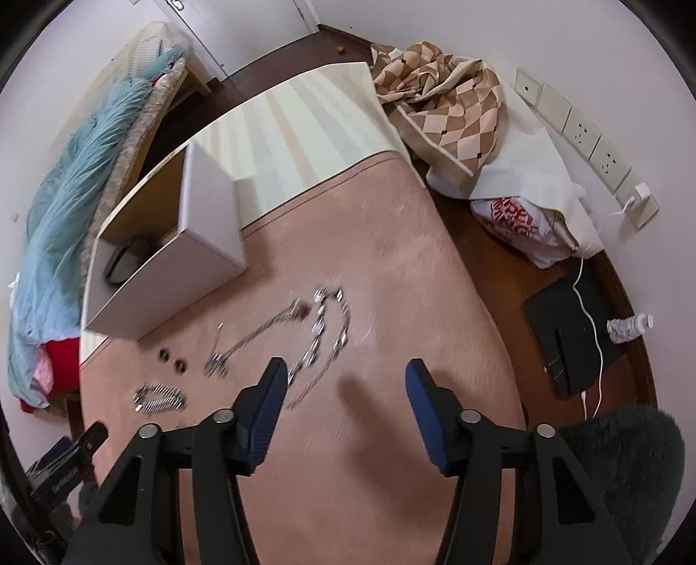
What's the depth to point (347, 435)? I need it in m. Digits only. 0.147
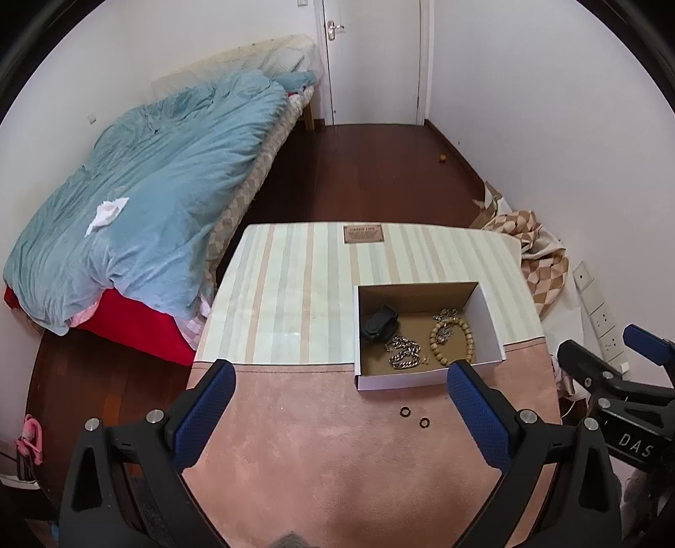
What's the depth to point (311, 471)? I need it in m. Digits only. 0.246
